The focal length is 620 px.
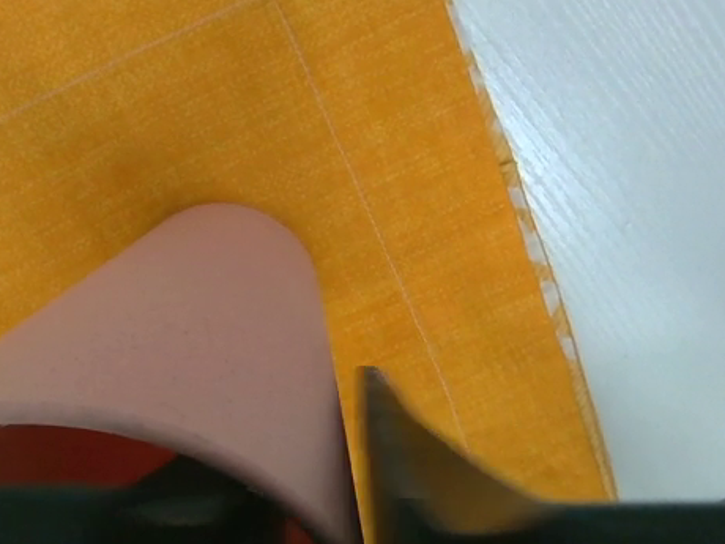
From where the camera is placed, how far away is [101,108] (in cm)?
18.3

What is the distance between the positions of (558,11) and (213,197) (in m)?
0.12

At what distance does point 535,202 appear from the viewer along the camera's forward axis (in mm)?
217

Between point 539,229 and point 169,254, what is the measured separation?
0.13m

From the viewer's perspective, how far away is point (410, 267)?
21.3 cm

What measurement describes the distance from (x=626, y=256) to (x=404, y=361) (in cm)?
8.9

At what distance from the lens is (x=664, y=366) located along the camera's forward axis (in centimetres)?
24.4

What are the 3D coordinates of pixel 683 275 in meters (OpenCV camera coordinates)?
(0.118, 0.001, 0.234)

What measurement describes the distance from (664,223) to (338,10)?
0.447 feet

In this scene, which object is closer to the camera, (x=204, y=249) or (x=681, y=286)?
(x=204, y=249)

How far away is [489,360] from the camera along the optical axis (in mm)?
227

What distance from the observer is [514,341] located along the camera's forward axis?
0.23 m

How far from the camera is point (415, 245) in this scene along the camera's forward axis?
21.1 centimetres

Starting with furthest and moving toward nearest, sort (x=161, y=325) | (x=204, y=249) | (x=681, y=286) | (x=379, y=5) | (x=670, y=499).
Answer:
(x=681, y=286) > (x=379, y=5) > (x=204, y=249) > (x=161, y=325) > (x=670, y=499)

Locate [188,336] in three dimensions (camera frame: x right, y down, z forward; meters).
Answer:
(-0.031, 0.011, 0.106)

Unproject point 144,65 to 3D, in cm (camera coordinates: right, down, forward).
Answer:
(-6.5, -6.2, 18.2)

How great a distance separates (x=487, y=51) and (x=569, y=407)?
0.439ft

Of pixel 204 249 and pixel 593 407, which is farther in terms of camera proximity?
pixel 593 407

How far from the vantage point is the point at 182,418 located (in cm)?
8.2

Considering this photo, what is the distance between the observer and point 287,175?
0.647 feet

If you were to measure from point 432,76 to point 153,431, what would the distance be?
15.2 centimetres

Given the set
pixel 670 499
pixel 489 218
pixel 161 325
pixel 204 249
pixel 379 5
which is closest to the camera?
pixel 670 499

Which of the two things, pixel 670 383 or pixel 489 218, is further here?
pixel 670 383
